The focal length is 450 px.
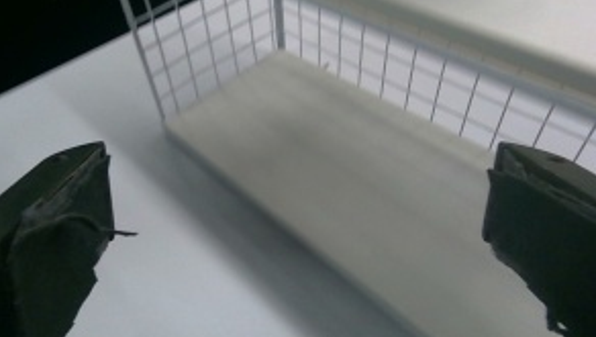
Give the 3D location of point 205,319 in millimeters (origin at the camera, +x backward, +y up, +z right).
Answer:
(-288, -97, -60)

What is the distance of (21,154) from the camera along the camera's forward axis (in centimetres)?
39.4

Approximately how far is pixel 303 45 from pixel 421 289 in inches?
11.53

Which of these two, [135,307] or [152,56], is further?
[152,56]

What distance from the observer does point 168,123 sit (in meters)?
0.389

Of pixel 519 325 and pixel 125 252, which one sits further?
pixel 125 252

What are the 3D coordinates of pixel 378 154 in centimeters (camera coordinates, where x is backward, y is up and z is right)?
(-35.3, 1.2, 6.2)

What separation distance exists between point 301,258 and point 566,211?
24.4 centimetres

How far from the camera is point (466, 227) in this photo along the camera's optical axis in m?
0.307

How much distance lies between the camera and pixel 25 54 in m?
0.720

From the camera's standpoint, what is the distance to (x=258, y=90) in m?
0.413

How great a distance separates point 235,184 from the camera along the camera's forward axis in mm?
341

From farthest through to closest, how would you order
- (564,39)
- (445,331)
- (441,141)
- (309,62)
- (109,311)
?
(309,62), (441,141), (109,311), (445,331), (564,39)

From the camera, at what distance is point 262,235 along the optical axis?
1.072ft

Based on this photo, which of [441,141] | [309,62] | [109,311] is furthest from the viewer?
[309,62]

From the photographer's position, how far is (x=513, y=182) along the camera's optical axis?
0.090 meters

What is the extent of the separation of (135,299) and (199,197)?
0.090 m

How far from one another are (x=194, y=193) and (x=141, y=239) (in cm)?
5.5

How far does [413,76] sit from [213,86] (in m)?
0.196

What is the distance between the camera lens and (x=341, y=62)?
45.3cm

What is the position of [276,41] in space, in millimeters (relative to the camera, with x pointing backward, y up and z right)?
(-462, 134, -23)

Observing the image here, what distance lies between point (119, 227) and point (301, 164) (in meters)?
0.149

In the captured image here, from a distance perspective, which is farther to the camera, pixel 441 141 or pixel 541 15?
pixel 441 141
